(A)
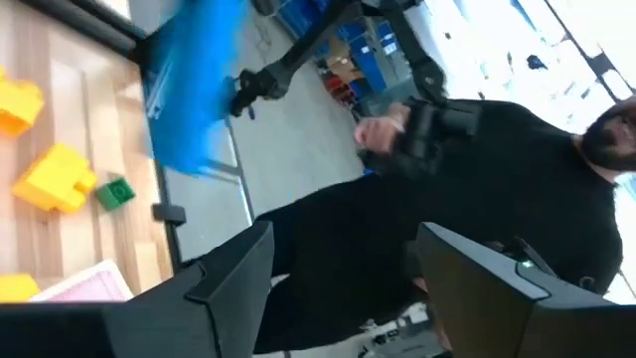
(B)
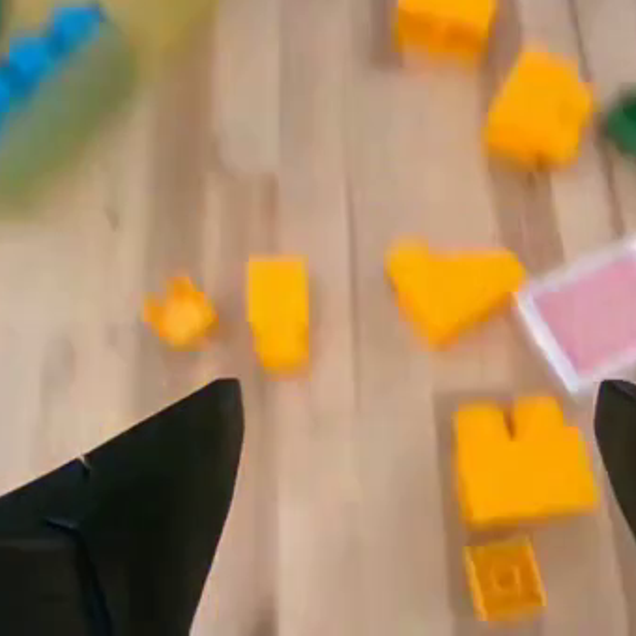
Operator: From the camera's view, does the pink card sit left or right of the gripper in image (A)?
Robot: left
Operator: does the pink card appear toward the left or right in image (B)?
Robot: right
